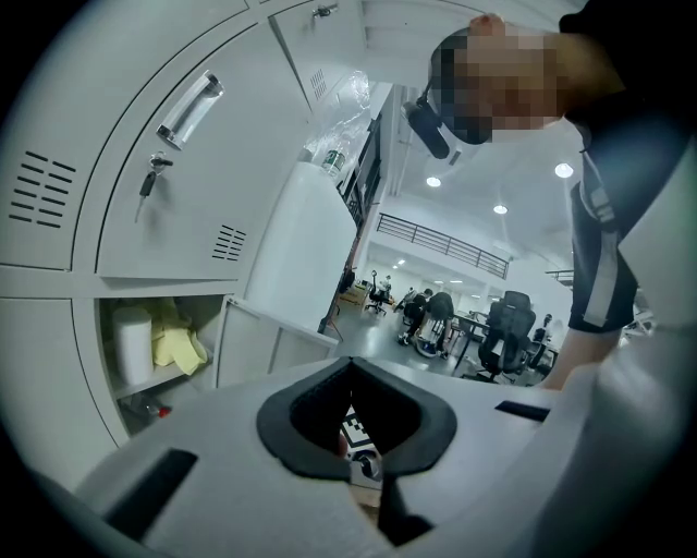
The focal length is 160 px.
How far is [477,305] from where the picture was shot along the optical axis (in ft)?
15.393

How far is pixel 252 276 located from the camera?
355 millimetres

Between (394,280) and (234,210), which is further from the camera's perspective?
(394,280)

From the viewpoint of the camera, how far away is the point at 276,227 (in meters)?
0.359

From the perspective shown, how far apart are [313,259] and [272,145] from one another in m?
0.332

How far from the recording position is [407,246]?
197.21 inches

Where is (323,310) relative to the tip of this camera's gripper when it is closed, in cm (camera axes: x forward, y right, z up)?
(67.0, -12.6, -10.5)

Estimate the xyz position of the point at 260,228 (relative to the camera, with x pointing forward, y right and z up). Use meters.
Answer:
(0.330, -0.193, 0.109)

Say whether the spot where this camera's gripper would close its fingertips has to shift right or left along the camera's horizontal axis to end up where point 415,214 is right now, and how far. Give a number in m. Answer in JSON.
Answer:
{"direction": "right", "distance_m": 2.195}

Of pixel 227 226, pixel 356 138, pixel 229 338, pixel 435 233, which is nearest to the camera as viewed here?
pixel 227 226

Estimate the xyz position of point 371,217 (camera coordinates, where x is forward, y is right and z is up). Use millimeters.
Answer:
(4840, 721, 1846)

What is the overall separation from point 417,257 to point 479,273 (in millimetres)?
2238

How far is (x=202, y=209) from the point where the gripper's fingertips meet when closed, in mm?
283

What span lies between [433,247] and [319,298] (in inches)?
204.84

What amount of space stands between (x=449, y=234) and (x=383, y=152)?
3251mm

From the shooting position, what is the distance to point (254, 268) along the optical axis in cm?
35.5

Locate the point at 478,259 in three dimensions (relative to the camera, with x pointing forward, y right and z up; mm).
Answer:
(4565, 4281, 579)

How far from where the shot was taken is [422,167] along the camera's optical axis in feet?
13.712

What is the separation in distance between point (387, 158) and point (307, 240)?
5.083 metres

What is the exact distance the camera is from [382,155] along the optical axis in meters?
4.030

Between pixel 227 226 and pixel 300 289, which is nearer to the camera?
pixel 227 226

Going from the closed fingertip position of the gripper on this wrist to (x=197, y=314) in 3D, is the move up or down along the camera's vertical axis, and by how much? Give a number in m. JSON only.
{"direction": "down", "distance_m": 0.049}

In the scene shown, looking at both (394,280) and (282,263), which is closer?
(282,263)

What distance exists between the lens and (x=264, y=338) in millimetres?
294

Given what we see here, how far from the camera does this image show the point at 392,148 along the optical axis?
3.715m

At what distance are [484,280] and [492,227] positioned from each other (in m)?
1.910

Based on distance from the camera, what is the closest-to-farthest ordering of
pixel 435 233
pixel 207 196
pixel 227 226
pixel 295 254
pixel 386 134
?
pixel 207 196 → pixel 227 226 → pixel 295 254 → pixel 386 134 → pixel 435 233
